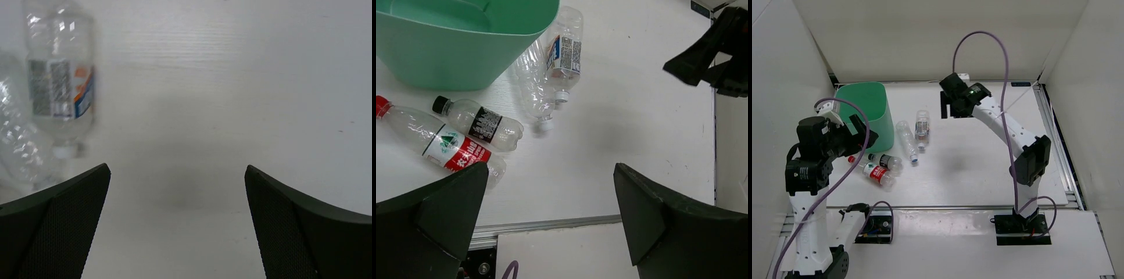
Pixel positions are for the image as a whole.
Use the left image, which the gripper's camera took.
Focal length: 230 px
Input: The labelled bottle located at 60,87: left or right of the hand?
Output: Should be left.
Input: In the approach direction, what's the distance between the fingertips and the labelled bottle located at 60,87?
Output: About 6 inches along the axis.
